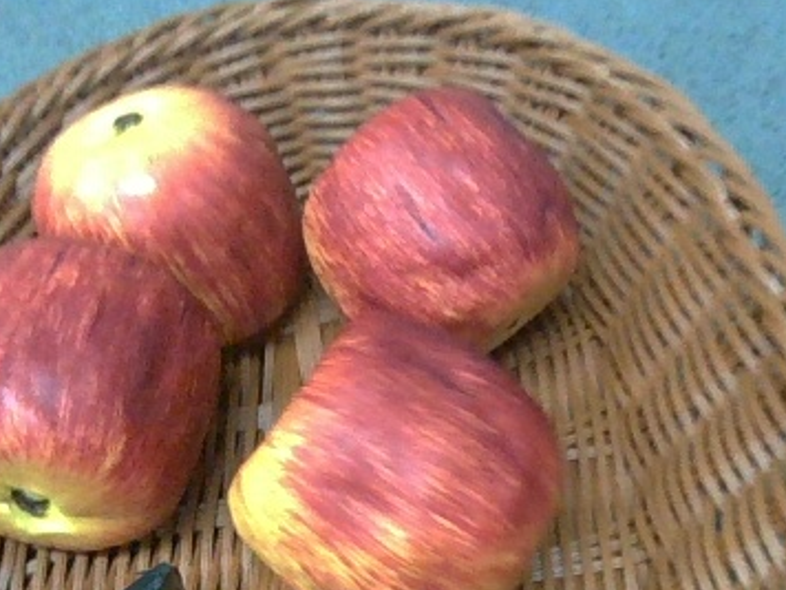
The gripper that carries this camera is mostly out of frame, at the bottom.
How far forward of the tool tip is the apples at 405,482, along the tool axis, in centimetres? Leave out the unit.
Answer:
6.3
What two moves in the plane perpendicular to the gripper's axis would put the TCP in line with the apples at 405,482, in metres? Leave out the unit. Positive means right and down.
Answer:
[-0.020, 0.032]
